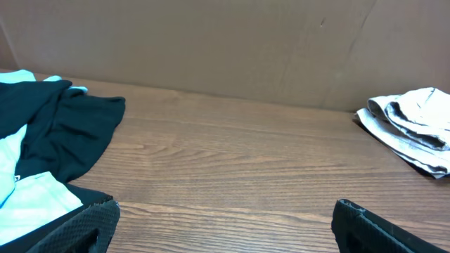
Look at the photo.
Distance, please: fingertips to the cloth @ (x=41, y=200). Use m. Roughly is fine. It's 0.25 m.
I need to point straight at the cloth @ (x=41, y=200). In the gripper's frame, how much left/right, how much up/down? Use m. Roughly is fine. Shift 0.20 m left and 0.10 m down.
